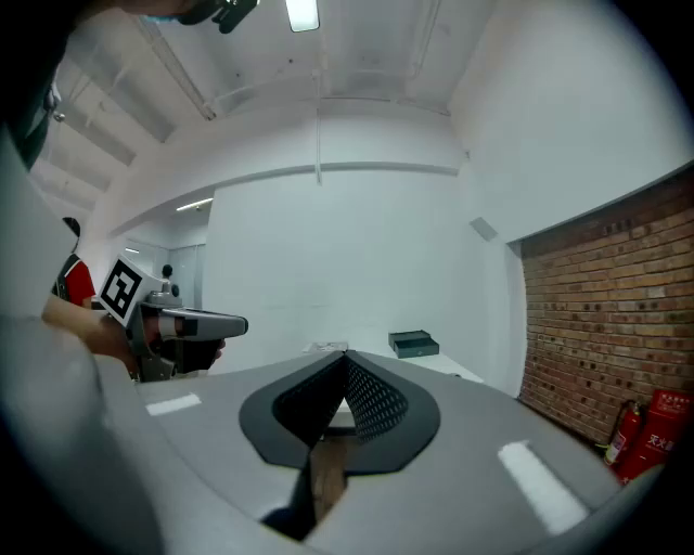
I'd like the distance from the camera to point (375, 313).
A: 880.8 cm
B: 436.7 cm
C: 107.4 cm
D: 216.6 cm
C

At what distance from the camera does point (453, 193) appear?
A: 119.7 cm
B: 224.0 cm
A

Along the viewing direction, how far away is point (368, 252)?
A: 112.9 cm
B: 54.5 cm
A

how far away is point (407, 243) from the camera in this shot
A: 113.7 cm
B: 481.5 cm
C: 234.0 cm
A

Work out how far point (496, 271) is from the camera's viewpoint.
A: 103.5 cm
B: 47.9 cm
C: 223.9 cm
A

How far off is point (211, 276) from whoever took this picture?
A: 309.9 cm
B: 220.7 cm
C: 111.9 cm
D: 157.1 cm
C

